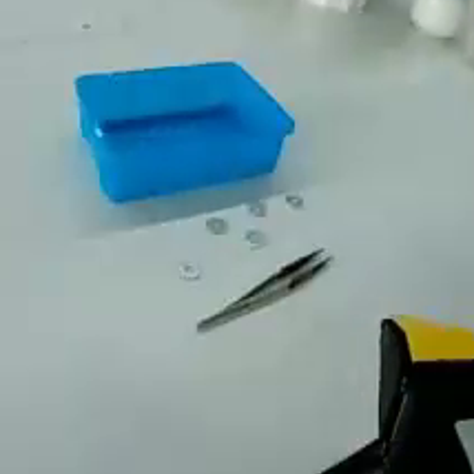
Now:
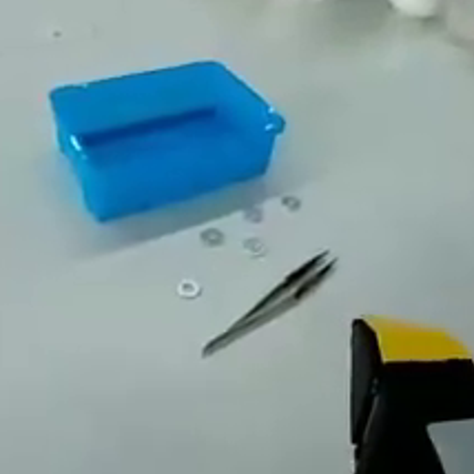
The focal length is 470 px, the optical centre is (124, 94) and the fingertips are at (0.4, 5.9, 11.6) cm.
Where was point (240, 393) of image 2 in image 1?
[229, 372]
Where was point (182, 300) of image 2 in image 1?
[182, 280]
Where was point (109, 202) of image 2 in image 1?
[124, 186]
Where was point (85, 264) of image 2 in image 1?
[94, 243]
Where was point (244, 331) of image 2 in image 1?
[236, 314]
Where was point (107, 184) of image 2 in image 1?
[123, 169]
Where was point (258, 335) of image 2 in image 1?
[249, 319]
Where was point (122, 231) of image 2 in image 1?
[134, 213]
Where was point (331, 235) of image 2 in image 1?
[330, 235]
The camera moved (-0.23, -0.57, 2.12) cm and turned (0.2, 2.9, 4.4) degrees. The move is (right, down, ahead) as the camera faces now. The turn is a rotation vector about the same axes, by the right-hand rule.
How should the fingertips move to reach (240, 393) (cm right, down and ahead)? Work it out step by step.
Match in image 1: (229, 372)
Lens distortion: too large to triangulate
Depth ≈ 22.3 cm
Right of the camera ≈ 6.6 cm
Down from the camera ≈ 17.1 cm
From the fingertips = (right, down, depth) - fingertips = (6.6, 17.1, 22.3) - (0.4, 5.9, 11.6) = (6.2, 11.2, 10.7) cm
Between the fingers? no
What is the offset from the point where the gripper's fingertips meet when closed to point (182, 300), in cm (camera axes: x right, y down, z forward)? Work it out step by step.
Match in image 1: (182, 280)
Lens distortion: too large to triangulate
Depth ≈ 28.2 cm
Right of the camera ≈ 3.7 cm
Down from the camera ≈ 13.3 cm
From the fingertips = (right, down, depth) - fingertips = (3.7, 13.3, 28.2) - (0.4, 5.9, 11.6) = (3.3, 7.4, 16.6) cm
Between the fingers? no
